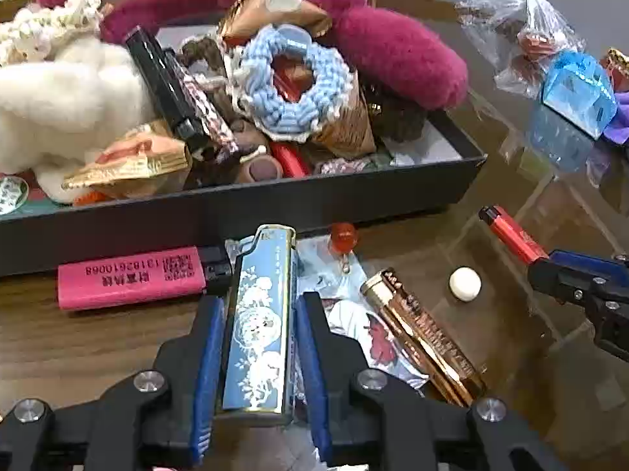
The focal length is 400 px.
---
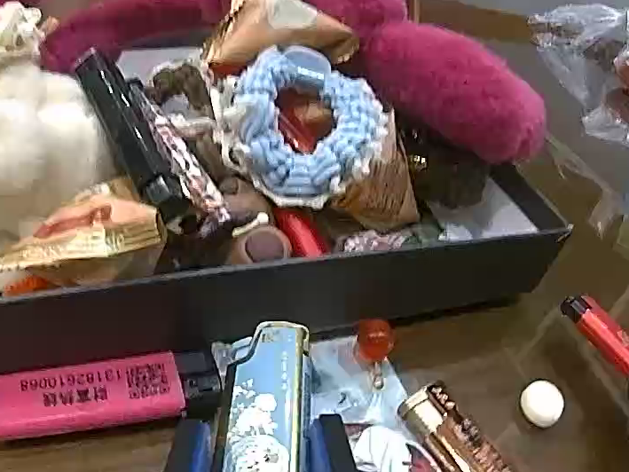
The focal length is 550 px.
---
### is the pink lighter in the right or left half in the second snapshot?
left

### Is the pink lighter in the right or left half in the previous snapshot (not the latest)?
left

